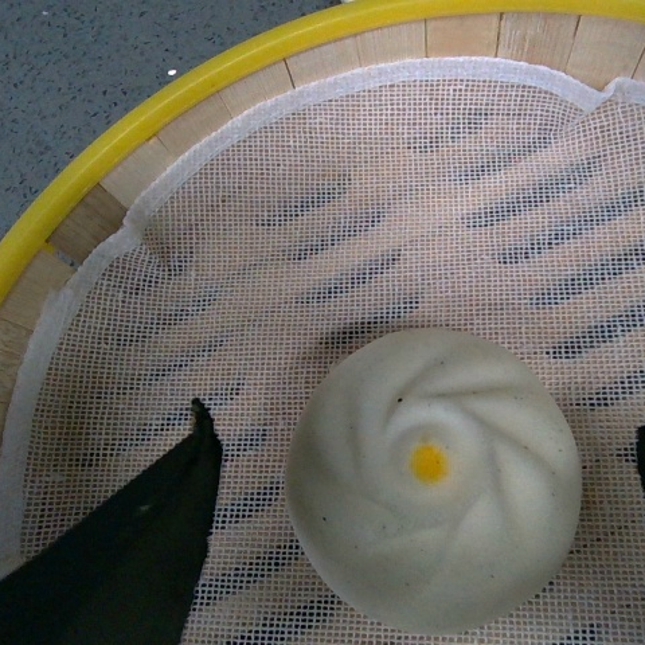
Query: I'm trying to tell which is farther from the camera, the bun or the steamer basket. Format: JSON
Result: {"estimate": "steamer basket"}
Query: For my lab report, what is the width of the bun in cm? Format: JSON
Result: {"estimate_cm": 5.3}
